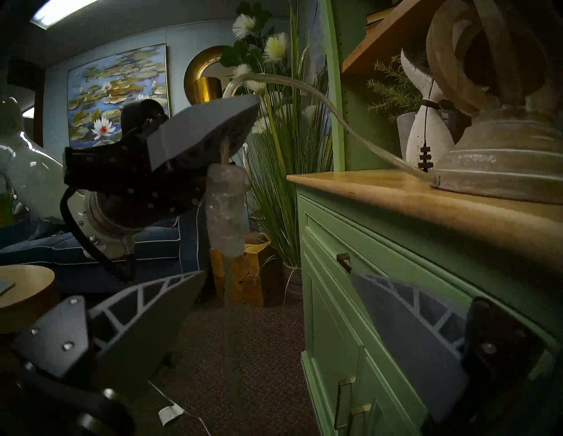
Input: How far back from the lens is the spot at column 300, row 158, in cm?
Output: Roughly 104.3 cm.
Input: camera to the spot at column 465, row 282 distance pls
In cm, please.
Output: Roughly 12.6 cm.
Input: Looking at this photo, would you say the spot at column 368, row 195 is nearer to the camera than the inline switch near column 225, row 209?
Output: No.
